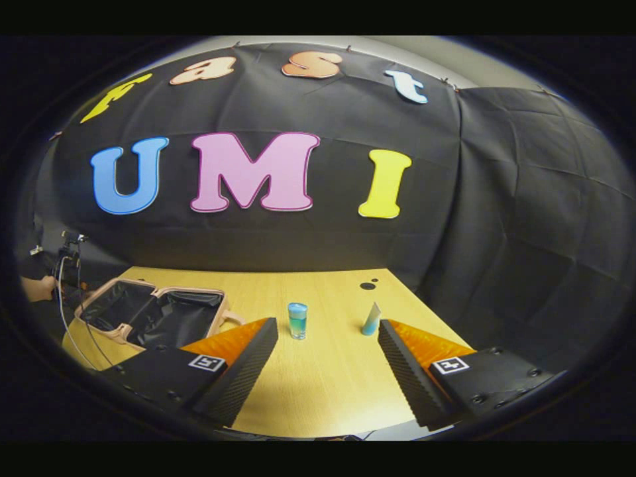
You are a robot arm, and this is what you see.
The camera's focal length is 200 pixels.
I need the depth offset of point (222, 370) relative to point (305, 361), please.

About -28.4 cm

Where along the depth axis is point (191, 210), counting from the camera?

About 52.1 cm

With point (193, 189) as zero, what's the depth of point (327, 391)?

About -22.5 cm

